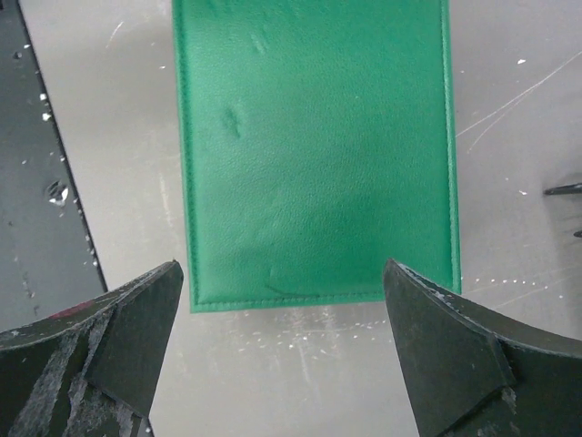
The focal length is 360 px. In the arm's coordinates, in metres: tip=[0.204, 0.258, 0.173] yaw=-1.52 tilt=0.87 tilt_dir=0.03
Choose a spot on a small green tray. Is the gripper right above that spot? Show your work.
Small green tray: at (316, 104)
Going straight down, the gripper lands at: (280, 253)
Error right in the picture ~ 0.022 m
Error up in the picture ~ 0.091 m
Picture right, in the arm's axes = (cos(yaw), sin(yaw)) = (cos(-1.52), sin(-1.52)) = (0.051, -0.999)
Picture up, in the arm's axes = (-sin(yaw), cos(yaw)) = (0.999, 0.051)
Move = error right * picture right + error up * picture up = 0.022 * (0.051, -0.999) + 0.091 * (0.999, 0.051) = (0.092, -0.017) m
Target = tip + move = (0.204, 0.258) + (0.092, -0.017) = (0.296, 0.241) m
Length of the move = sqrt(0.092**2 + (-0.017)**2) = 0.094 m
Lined up (within 0.02 m)? 0.094 >= 0.02, so no
